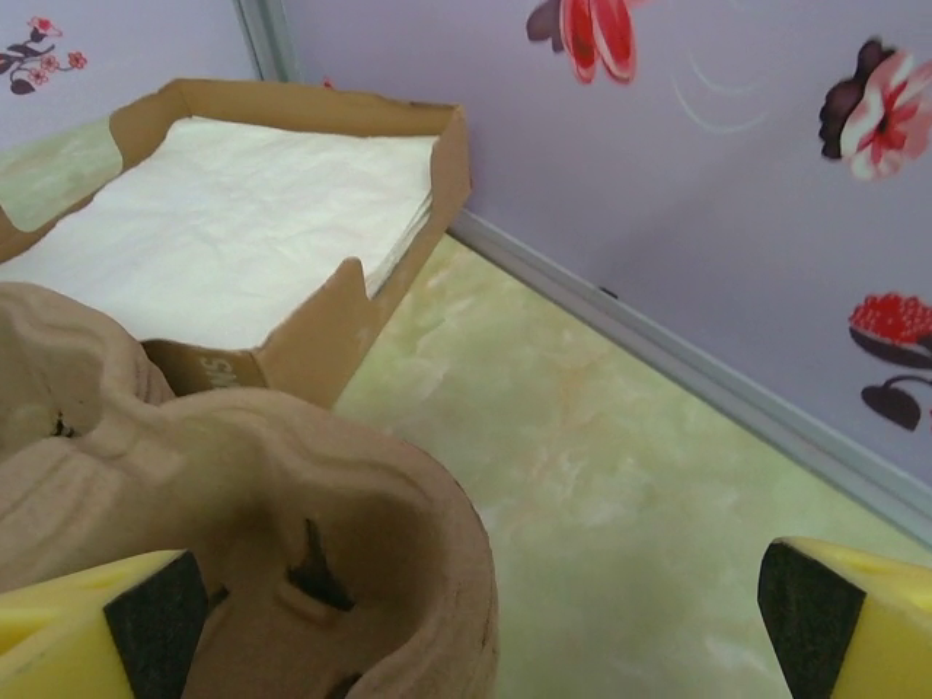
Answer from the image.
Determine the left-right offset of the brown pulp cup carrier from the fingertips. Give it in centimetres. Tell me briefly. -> Close to 3.3 centimeters left.
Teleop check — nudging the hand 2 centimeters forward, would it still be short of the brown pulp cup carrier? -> yes
